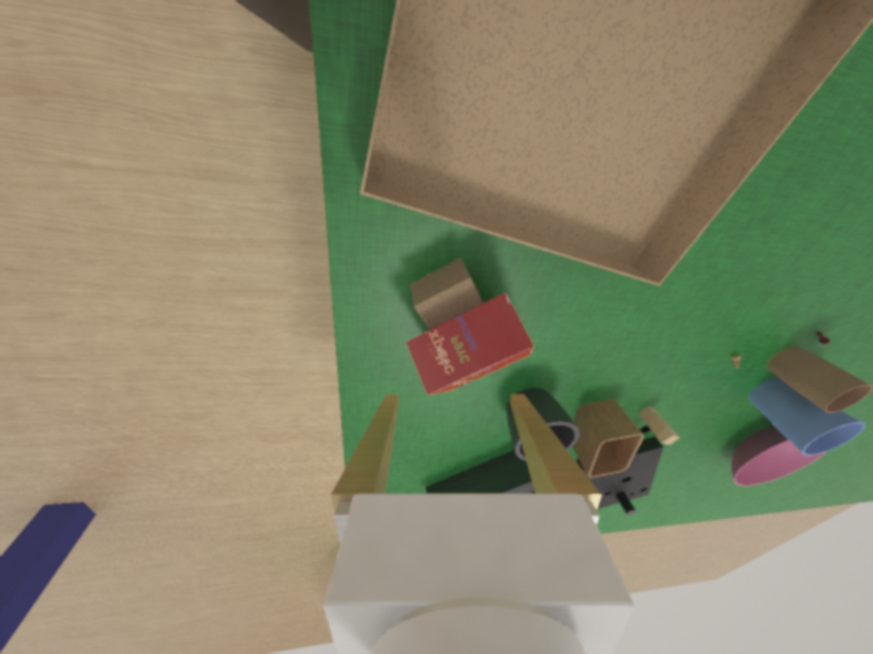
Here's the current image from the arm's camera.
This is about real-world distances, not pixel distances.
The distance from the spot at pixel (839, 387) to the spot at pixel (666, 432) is 7 inches.
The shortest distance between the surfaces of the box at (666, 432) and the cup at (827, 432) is 6 inches.
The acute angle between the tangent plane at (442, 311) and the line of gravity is 90°.
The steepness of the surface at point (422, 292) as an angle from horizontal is 90°.
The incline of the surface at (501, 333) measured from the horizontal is 51°.
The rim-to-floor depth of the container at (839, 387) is 3 inches.
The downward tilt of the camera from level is 53°.
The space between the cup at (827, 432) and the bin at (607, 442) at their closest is 9 inches.
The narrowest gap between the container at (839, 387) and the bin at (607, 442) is 9 inches.
